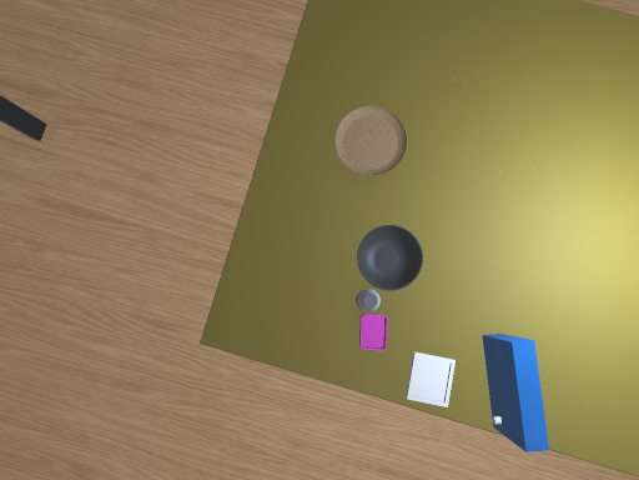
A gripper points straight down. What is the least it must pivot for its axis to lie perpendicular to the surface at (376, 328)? 0°
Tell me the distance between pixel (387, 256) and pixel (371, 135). 289 millimetres
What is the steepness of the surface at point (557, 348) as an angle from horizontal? 0°
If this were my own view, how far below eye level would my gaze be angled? 83°
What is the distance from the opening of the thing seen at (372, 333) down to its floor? 37 millimetres
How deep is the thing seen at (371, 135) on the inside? 17 millimetres
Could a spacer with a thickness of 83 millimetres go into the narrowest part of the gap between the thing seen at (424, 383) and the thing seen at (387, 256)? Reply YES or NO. YES
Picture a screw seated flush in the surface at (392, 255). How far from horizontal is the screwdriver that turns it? 89°
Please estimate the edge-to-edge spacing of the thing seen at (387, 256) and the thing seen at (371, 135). 125 millimetres
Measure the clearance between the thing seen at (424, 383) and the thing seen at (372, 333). 66 millimetres
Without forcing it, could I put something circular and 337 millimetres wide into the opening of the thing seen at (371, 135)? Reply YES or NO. NO
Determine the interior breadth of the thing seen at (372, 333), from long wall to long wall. 53 millimetres
